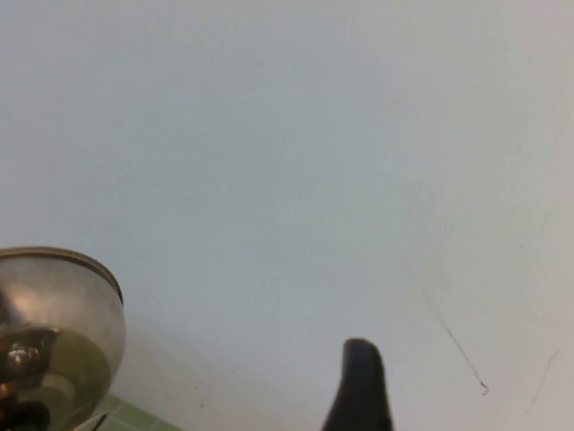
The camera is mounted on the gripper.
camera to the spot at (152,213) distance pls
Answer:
~21.3 inches.
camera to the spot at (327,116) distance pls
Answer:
~17.9 inches.
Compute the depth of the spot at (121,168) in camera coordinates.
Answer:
~21.1 inches.
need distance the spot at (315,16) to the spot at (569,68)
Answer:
~7.2 inches.
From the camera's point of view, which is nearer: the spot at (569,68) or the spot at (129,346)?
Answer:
The spot at (569,68).
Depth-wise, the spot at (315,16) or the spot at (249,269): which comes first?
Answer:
The spot at (315,16).
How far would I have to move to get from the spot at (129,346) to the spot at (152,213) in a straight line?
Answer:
~6.8 inches.
